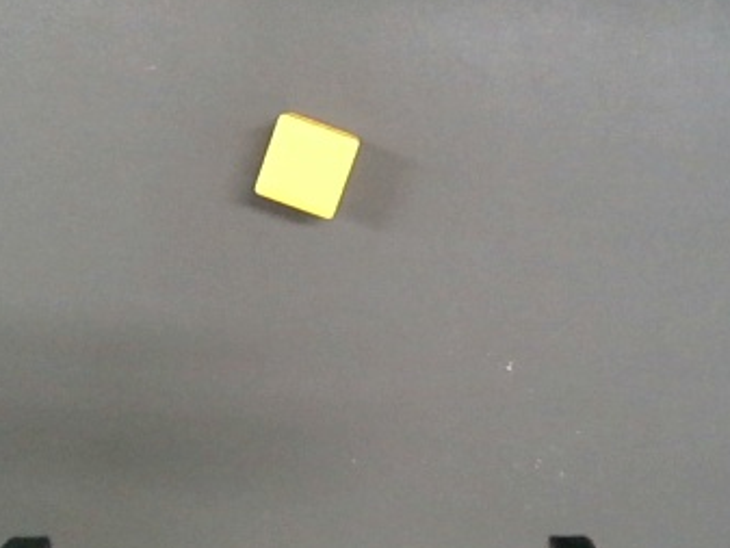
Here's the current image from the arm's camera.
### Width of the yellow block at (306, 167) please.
0.051 meters

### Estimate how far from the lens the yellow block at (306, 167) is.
0.500 meters

